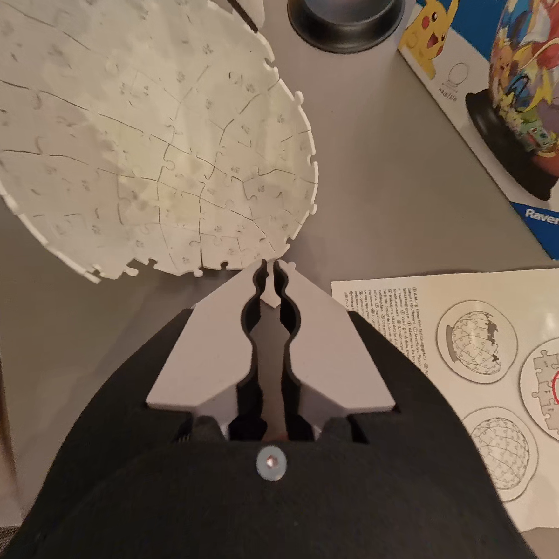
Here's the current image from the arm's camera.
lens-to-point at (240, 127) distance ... 150 millimeters
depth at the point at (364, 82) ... 202 millimeters
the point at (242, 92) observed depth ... 136 millimeters
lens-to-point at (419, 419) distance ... 61 millimeters
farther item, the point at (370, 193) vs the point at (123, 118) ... the point at (370, 193)
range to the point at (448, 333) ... 166 millimeters
